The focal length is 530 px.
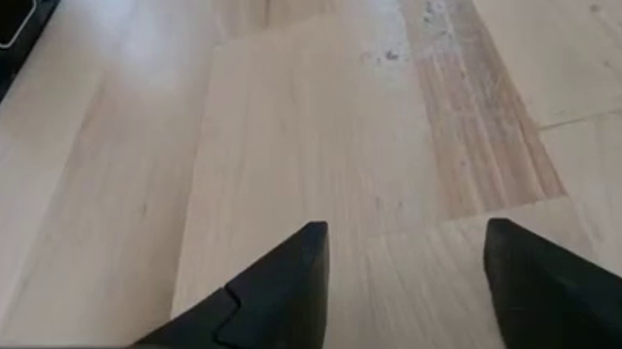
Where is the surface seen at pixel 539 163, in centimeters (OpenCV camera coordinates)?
(5.6, -0.3, 12.4)

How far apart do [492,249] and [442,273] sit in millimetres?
17

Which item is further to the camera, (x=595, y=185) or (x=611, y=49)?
(x=611, y=49)

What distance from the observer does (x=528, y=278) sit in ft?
0.270

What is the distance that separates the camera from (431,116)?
5.75 inches

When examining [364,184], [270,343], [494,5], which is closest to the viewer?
[270,343]

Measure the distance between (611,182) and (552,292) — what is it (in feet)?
0.182

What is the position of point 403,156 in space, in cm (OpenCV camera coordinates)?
(2.5, -0.5, 13.9)

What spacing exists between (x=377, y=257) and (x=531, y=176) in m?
0.042

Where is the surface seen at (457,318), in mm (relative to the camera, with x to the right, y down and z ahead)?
(30, 30, 107)

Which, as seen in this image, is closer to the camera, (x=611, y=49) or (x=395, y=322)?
(x=395, y=322)

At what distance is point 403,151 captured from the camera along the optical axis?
0.140 meters

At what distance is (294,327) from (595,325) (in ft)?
0.129

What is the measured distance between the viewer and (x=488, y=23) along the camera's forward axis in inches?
6.55

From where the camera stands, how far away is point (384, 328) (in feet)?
0.366

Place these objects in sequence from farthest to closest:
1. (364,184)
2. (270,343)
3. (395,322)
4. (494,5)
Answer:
(494,5) → (364,184) → (395,322) → (270,343)

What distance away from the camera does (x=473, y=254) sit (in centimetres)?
11.5

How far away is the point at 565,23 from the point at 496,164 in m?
0.064

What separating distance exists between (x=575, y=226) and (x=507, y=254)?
0.032m

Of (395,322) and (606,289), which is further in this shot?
(395,322)

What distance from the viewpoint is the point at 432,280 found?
115 millimetres

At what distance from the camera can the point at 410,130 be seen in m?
0.145

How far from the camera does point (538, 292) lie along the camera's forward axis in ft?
0.260
